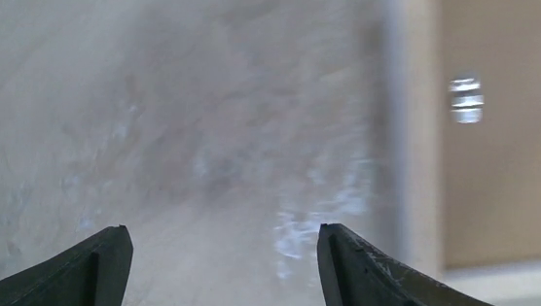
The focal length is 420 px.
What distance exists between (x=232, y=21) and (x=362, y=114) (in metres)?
0.076

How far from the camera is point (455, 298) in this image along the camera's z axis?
0.083 m

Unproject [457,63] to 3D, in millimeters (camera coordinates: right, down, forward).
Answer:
(87, -42, 200)

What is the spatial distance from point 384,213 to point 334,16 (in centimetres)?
10.2

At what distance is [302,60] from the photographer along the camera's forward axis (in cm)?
19.8

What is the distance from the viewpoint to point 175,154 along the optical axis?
0.682ft

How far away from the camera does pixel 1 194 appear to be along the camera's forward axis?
0.211 m

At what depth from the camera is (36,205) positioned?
0.699ft

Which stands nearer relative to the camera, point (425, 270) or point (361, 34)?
point (361, 34)

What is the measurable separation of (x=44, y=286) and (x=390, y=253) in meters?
0.181

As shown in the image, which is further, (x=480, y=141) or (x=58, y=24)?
(x=480, y=141)

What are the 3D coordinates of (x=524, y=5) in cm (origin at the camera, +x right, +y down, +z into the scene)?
(11.4, -6.6, 19.4)

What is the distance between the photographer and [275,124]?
205 mm

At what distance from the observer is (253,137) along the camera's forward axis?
0.207 metres

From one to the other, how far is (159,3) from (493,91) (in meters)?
0.162

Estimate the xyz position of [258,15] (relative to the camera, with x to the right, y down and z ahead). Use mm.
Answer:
(-6, -63, 192)

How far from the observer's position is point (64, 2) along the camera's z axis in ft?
0.616

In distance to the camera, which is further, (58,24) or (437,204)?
(437,204)

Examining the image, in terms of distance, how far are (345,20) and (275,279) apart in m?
0.137

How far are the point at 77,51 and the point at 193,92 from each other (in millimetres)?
58

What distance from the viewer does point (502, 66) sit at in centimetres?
20.1
